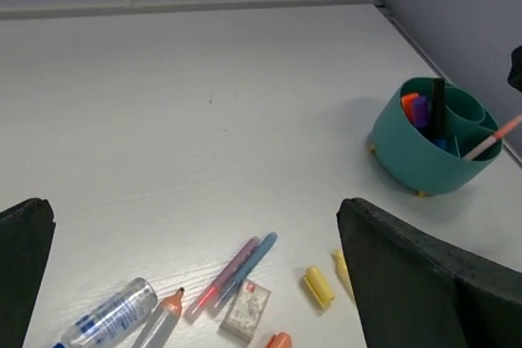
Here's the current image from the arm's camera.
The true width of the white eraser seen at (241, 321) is 3.0 cm.
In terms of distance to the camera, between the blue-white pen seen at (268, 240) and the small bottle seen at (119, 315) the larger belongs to the blue-white pen.
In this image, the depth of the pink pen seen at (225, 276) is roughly 49.0 cm.
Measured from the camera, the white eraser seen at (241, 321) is 46.0 cm away.
